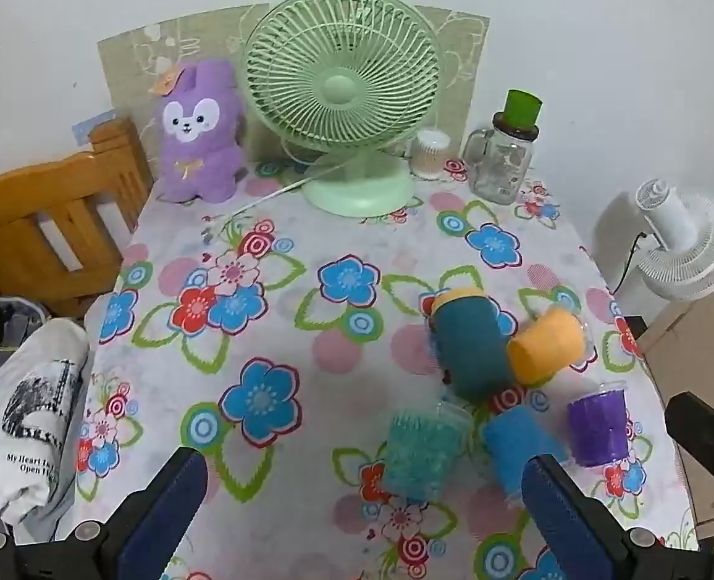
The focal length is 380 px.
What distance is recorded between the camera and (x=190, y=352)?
394mm

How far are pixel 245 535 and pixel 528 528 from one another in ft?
0.89

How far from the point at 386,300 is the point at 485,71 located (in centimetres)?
44.0

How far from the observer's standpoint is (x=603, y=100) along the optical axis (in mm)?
570

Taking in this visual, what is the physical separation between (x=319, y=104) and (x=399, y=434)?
0.33 meters

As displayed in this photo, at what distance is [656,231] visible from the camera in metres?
0.64

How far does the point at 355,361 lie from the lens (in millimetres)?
397

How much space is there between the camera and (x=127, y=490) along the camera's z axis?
11.41 inches

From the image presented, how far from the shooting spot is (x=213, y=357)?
39.2cm

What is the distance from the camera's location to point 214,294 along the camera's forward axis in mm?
447

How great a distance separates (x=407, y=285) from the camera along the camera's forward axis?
467 millimetres

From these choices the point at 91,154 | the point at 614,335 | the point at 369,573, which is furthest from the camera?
the point at 91,154

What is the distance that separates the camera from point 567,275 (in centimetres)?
50.0

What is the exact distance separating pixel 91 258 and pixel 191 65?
473 millimetres

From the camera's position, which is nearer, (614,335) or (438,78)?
(438,78)

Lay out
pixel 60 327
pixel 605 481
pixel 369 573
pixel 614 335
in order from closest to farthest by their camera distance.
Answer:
pixel 369 573, pixel 605 481, pixel 614 335, pixel 60 327

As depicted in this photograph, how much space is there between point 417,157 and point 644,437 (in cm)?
53.2

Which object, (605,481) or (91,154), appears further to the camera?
(91,154)

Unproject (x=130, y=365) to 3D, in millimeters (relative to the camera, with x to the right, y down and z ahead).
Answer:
(-264, 80, 378)

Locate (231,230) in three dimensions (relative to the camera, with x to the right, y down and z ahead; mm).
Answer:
(-178, -89, 521)

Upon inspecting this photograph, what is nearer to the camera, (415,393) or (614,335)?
(415,393)

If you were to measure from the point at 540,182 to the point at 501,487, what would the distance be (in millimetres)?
575

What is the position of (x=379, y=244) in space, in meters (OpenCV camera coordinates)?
(0.030, -0.062, 0.510)
